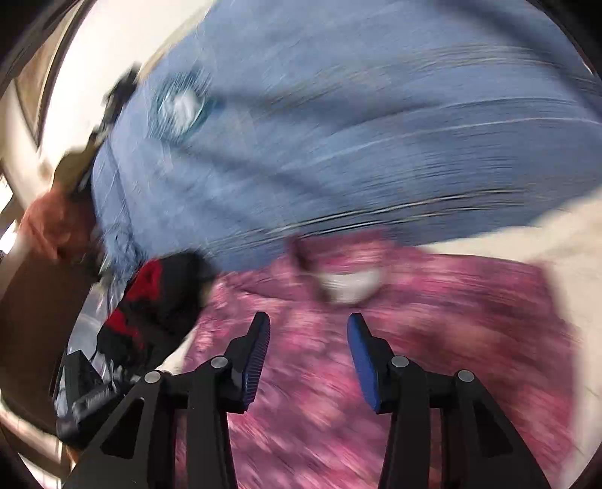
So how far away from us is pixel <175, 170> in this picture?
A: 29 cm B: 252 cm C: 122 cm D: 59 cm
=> A: 29 cm
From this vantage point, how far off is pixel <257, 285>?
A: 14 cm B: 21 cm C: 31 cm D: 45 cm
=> C: 31 cm
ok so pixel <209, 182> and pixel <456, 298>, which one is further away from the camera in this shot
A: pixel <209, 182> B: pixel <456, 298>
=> A: pixel <209, 182>
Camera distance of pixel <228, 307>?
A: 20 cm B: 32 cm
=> B: 32 cm
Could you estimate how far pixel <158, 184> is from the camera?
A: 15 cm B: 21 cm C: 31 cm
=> C: 31 cm
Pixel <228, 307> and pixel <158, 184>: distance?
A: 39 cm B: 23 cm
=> B: 23 cm
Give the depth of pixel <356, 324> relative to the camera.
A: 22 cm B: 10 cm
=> B: 10 cm
